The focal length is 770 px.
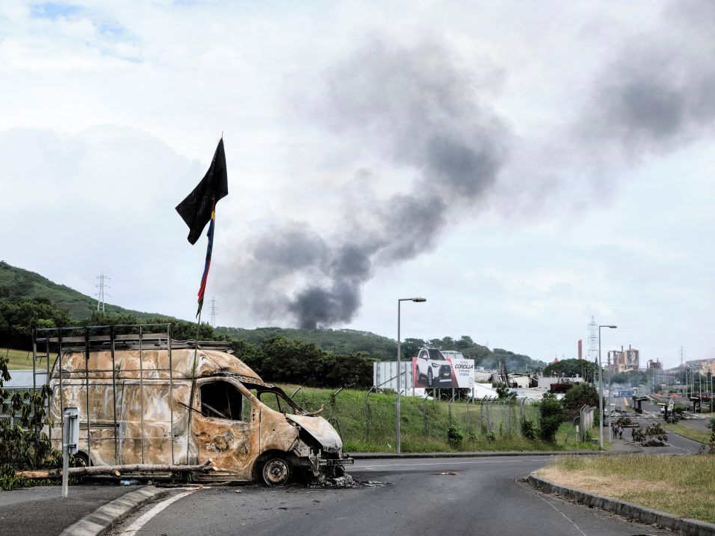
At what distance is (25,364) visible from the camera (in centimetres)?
4951

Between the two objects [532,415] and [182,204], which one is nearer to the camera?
[182,204]

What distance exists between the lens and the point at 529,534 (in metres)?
9.69

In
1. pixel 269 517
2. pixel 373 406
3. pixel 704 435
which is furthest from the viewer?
pixel 704 435

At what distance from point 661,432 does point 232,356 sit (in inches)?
2211

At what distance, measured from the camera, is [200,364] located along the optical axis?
15.0 meters

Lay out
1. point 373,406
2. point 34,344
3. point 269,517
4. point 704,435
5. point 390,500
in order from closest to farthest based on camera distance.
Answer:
point 269,517, point 390,500, point 34,344, point 373,406, point 704,435

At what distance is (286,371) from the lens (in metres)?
71.3

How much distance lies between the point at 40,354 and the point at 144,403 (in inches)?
2350

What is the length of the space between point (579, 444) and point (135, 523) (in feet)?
145

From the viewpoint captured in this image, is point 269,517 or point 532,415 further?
point 532,415

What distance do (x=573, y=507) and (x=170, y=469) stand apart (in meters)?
7.19

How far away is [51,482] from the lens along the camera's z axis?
45.5ft

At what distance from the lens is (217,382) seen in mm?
15226

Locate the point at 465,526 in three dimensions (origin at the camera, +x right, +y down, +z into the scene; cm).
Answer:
(142, 340, 1016)

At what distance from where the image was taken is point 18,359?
53.3 metres

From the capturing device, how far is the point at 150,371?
49.2 ft

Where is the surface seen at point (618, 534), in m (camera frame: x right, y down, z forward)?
(3.33, 3.39, 9.82)

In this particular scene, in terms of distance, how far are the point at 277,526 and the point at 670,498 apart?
21.4 feet

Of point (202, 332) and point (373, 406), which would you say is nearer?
point (373, 406)

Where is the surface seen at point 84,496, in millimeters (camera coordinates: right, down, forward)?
(-3795, 3185, 10818)

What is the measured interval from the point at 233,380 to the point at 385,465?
29.7 ft

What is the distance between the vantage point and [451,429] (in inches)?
1473
